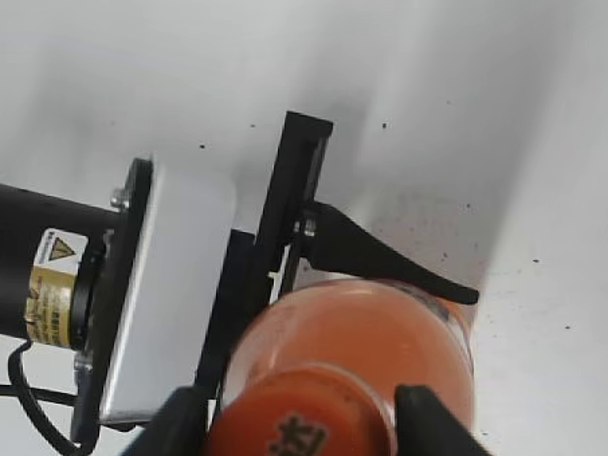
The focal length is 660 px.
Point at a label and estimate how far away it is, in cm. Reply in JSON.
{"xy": [61, 248], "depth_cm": 22.5}
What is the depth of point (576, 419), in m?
0.324
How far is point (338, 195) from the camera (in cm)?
34.0
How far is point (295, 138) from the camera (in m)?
0.242
